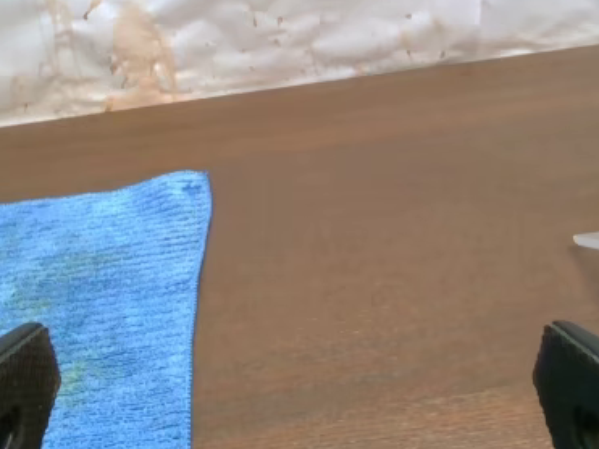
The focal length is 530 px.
The left-right offset of the blue cloth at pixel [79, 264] with respect to the end effector is 0.165 metres left.
The remaining forward travel before the fingers are even with the blue cloth is 0.229 metres.
